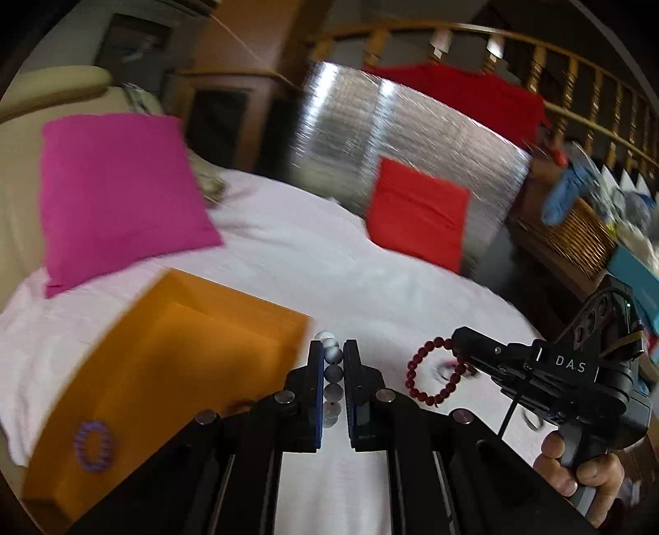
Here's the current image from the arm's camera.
> How far into the scene is the red cushion located at column 416, row 214, counting from the camera?
1) 1780 mm
2) 852 mm
3) 3721 mm
2
> depth of the silver foil panel located at column 396, row 136 relative to pixel column 211, row 250, how much more
1) 391 mm
2) 662 mm
1
> Out of the open orange box located at column 173, row 362 and the white cloth located at column 371, row 288, which is closer in?
1) the white cloth
2) the open orange box
2
